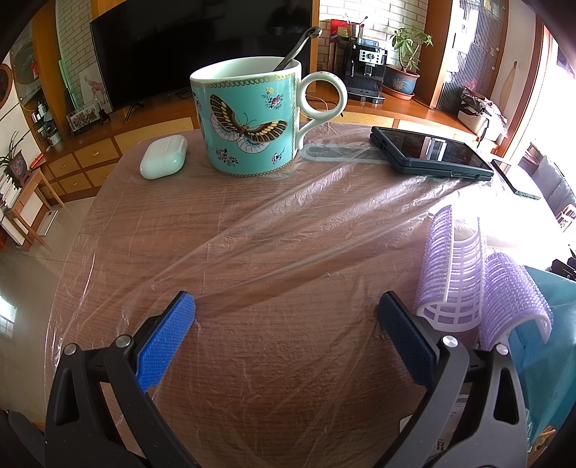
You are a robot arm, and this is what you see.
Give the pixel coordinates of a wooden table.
column 224, row 360

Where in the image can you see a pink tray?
I can't tell, because I don't see any pink tray.

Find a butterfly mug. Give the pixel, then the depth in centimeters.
column 248, row 119, 12.8 centimetres

